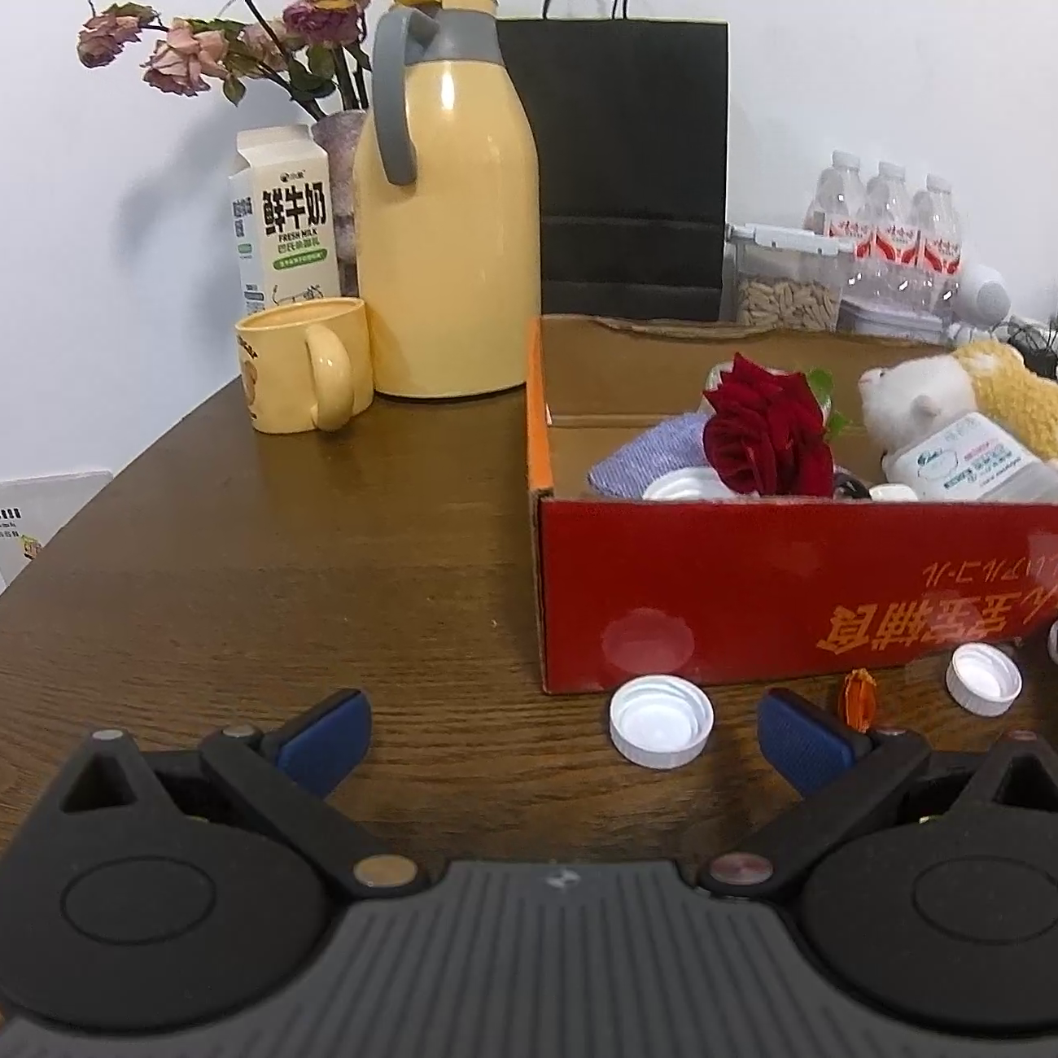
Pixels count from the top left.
To reach the shallow white cap at pixel column 662, row 718, which way would the tall yellow thermos jug need to slide across the image, right or left?

Right

The yellow mug is the destination. Which way should the shallow white cap at pixel column 662, row 718 be pushed: left or right?

Left

If the robot picked up the yellow mug, would it need to carry it left or right to reach the plush toy?

Right

As the camera sees it, how much left or right, up or down, and forward or back does the milk carton at pixel column 282, row 170 need to travel to get to the plush toy at pixel column 911, row 398?

0.406 meters to the right, 0.228 meters down, 0.116 meters back

to bring the shallow white cap at pixel column 662, row 718 to the milk carton at pixel column 282, row 170, closer to camera or farther from camera?

Farther

